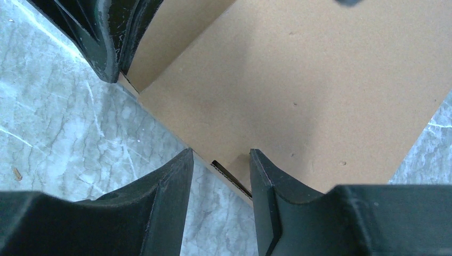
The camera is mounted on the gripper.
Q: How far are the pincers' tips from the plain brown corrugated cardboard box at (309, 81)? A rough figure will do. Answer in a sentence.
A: The Euclidean distance from the gripper fingertips to the plain brown corrugated cardboard box at (309, 81) is 8cm.
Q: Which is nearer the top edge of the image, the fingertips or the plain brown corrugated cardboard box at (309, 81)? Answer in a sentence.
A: The plain brown corrugated cardboard box at (309, 81) is closer to the top edge than the fingertips.
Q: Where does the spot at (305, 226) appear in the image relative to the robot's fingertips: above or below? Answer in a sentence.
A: The spot at (305, 226) appears below the robot's fingertips in the image.
